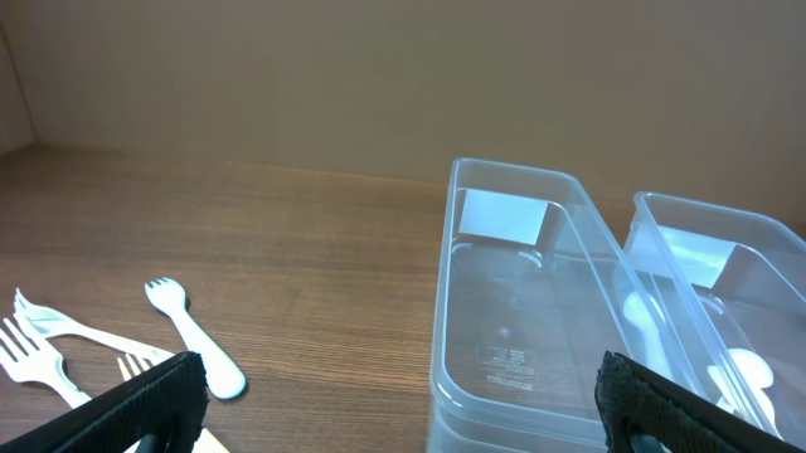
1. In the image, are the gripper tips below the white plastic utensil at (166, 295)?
Yes.
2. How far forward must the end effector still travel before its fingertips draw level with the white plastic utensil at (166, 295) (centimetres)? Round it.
Still 21 cm.
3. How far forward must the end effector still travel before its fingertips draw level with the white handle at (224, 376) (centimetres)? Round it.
Still 14 cm.
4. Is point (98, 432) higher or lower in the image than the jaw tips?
Point (98, 432) is lower in the image.
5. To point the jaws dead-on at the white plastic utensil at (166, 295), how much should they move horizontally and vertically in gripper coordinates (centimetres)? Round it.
Go 20 cm to the left and 13 cm down.
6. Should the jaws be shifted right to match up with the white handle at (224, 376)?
no
